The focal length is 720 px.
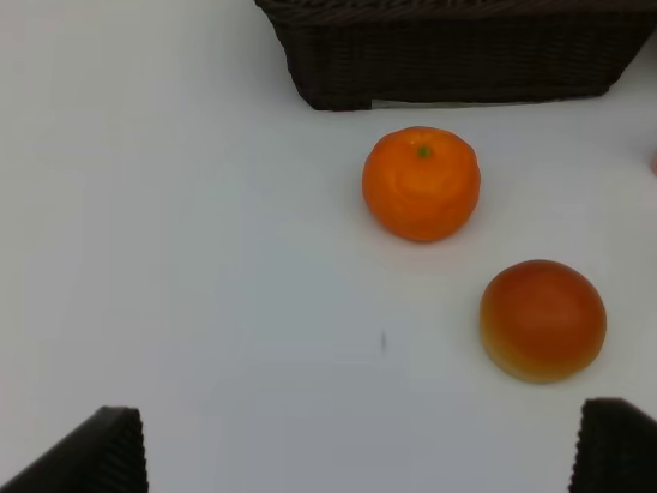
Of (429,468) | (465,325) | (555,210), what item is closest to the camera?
(429,468)

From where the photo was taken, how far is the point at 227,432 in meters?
0.36

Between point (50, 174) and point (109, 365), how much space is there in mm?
146

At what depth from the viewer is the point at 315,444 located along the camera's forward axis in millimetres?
358

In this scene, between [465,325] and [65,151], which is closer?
[465,325]

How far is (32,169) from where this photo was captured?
1.529ft

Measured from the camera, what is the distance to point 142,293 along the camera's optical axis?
411mm

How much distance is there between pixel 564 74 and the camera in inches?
18.95

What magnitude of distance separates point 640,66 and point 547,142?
4.45 inches

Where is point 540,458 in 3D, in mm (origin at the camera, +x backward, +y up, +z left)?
(-354, -103, -103)

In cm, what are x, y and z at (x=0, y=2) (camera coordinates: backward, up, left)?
(-57.1, 18.8, 25.3)

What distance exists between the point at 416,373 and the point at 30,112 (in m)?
0.31

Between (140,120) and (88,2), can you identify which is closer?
(140,120)

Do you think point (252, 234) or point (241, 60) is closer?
point (252, 234)

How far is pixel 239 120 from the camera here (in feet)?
1.63

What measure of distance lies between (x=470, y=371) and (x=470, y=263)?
7.1 cm

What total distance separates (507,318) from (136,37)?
1.159 ft

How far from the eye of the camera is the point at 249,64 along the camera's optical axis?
53.1cm

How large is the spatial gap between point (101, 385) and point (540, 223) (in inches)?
10.58

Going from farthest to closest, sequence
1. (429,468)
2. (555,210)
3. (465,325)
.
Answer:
(555,210) > (465,325) > (429,468)

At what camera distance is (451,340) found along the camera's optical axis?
0.40 meters

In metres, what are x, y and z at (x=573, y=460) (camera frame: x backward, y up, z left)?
(-0.353, -0.103, -0.119)

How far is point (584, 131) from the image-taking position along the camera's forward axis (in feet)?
1.62
